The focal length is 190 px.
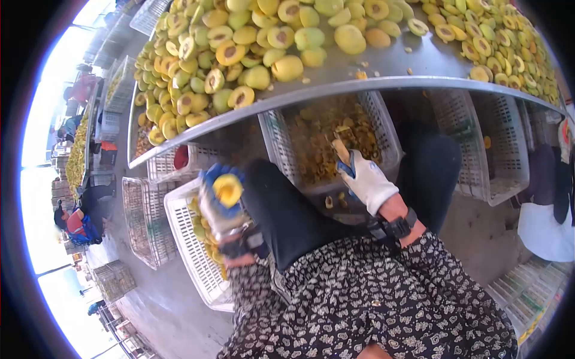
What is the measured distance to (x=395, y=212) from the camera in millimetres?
285

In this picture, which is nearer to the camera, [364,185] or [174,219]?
[364,185]

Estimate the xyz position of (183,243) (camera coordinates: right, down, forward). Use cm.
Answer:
(-50.7, 24.7, 62.7)

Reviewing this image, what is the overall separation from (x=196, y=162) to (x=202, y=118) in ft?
1.007

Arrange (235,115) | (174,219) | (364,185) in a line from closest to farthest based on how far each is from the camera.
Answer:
(364,185) < (235,115) < (174,219)

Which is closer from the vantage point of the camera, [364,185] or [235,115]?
[364,185]

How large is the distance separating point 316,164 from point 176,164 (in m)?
0.557

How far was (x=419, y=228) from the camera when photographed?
278 mm

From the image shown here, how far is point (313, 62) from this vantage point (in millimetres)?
337

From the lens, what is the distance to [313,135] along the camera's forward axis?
2.349ft

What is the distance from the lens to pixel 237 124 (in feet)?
2.590

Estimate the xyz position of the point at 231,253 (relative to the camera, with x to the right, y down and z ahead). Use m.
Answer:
(-0.139, 0.129, 0.315)

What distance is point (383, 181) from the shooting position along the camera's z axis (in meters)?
0.310

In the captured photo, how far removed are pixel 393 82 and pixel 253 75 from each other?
0.944 ft

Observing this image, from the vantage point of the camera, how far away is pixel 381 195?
0.296 m

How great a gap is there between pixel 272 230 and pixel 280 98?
29.0 centimetres

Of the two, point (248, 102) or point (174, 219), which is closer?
point (248, 102)

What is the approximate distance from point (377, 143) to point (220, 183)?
54.4cm

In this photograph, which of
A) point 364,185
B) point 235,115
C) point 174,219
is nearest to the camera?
point 364,185

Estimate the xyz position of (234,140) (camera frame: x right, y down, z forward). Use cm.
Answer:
(-32.9, -21.1, 80.7)

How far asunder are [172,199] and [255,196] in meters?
0.502

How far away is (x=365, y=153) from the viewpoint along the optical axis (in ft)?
2.103

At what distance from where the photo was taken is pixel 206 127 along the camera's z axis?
1.182ft
